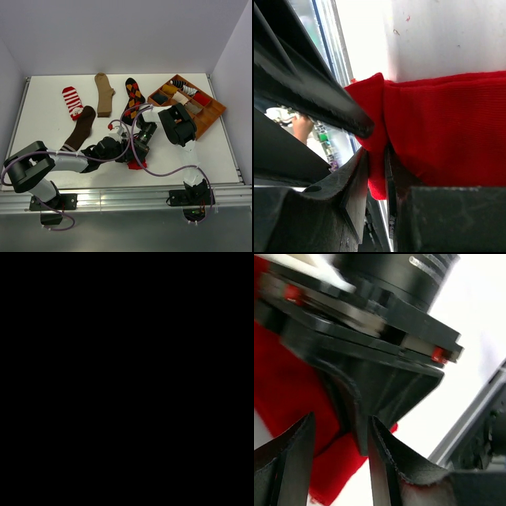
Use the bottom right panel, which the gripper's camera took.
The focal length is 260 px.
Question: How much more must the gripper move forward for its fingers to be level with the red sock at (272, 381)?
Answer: Close to 29 mm.

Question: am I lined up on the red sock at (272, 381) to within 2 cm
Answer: No.

